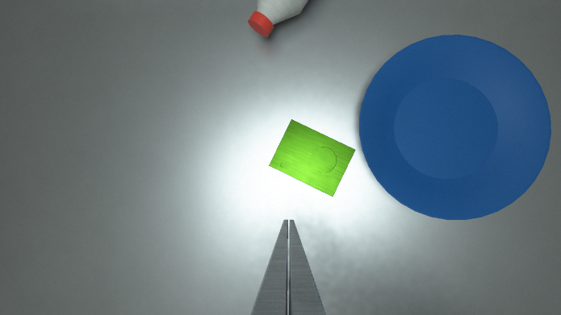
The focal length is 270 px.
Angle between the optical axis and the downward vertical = 5 deg
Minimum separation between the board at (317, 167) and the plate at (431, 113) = 14 millimetres
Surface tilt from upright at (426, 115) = 90 deg
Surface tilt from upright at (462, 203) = 66 deg
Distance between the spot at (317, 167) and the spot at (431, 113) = 163 millimetres
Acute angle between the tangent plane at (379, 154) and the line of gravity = 66 deg
